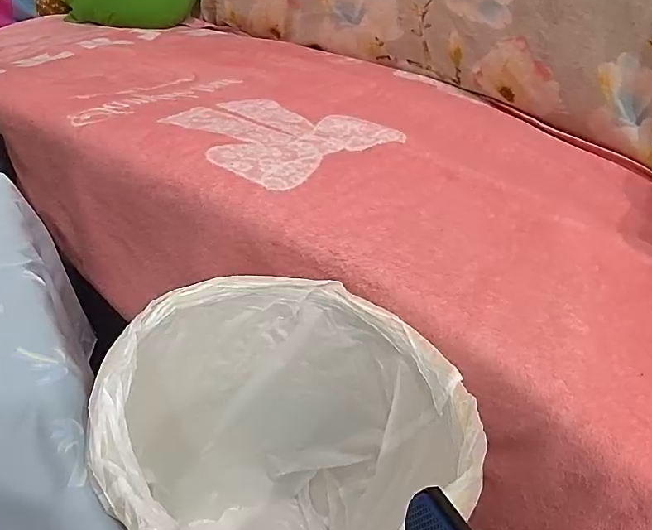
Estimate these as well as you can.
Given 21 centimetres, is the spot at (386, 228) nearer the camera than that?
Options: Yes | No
No
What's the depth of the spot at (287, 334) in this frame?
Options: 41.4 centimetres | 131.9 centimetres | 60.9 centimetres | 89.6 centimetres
41.4 centimetres
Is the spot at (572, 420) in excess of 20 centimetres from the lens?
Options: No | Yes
Yes
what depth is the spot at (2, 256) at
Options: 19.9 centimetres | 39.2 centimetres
39.2 centimetres
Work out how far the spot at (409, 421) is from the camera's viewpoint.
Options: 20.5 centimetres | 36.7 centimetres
36.7 centimetres
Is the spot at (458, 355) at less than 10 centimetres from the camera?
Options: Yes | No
No
